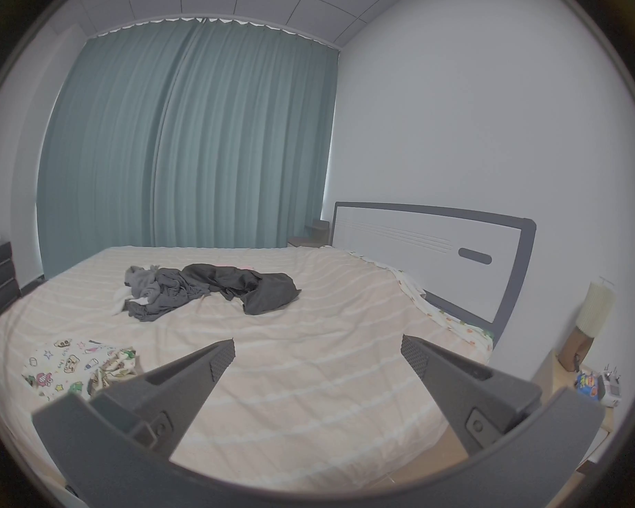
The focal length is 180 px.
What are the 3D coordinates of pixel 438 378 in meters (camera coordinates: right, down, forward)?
(0.057, 0.058, 0.064)

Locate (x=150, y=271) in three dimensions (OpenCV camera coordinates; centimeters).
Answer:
(-61.0, 6.3, 49.6)

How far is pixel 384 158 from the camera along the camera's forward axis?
1.129m

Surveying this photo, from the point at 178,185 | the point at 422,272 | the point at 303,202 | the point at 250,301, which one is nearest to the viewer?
the point at 250,301

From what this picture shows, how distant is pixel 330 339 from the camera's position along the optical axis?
479 millimetres

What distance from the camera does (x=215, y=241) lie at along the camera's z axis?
1.539 metres

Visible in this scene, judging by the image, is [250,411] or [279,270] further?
[279,270]

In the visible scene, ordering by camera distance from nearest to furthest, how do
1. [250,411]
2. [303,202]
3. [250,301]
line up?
1. [250,411]
2. [250,301]
3. [303,202]

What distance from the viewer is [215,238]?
1529 mm

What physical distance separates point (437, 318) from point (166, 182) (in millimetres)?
2075

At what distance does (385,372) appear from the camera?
0.369m

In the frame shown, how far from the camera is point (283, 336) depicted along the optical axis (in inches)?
18.49

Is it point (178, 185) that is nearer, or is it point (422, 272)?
point (422, 272)

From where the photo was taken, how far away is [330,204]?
5.945ft

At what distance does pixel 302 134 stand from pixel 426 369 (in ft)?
6.724

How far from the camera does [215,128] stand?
125.6 centimetres

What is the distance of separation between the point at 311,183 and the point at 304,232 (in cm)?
54.7

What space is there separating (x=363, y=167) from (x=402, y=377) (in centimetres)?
140.7

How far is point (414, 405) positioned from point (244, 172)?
1852mm

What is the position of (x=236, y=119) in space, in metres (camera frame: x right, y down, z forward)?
(-0.745, -1.247, 1.316)

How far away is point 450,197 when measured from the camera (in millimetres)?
734

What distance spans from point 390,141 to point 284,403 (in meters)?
1.441

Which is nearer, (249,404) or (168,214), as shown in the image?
(249,404)
